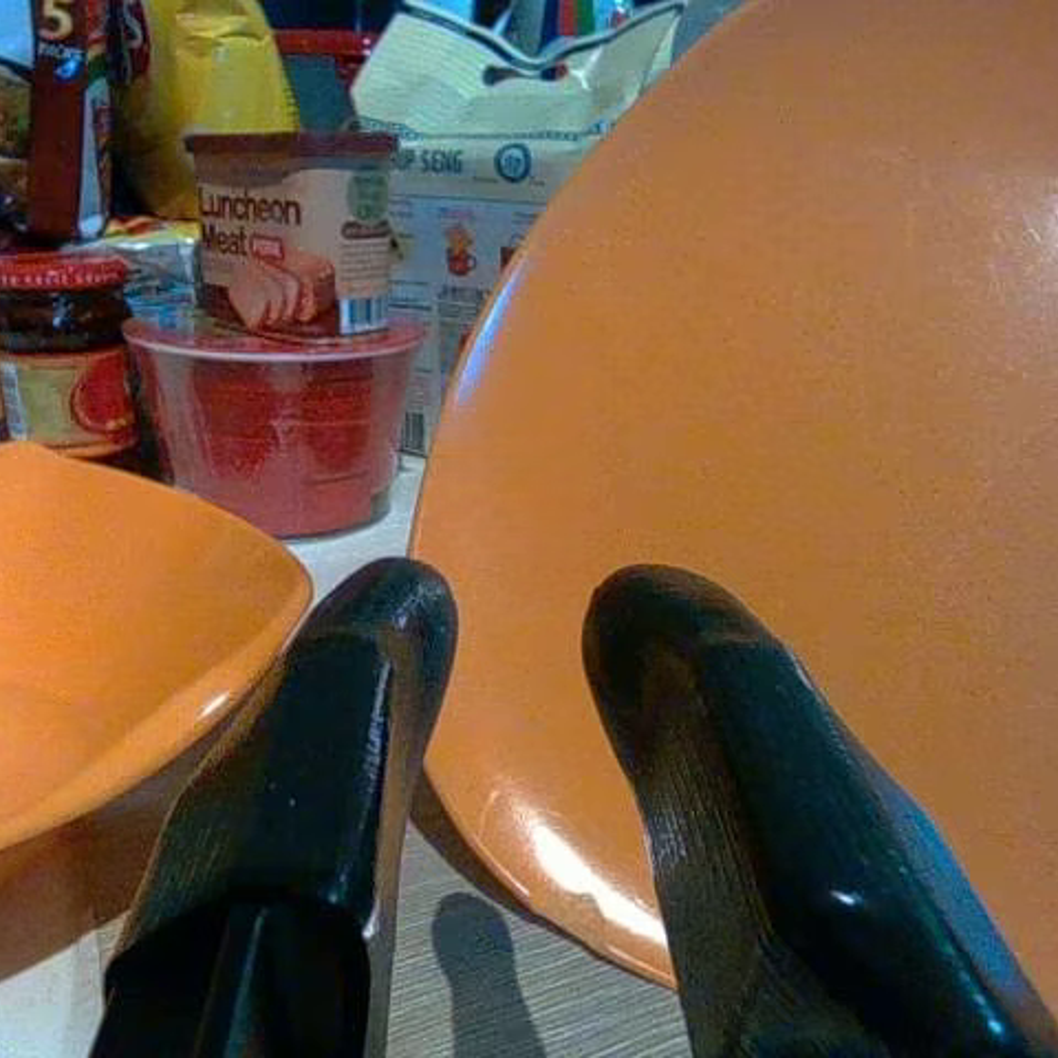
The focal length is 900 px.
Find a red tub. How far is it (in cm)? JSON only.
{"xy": [272, 428], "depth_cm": 35.9}
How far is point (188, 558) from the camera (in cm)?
24.9
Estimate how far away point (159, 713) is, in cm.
16.8
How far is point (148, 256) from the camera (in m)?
0.420
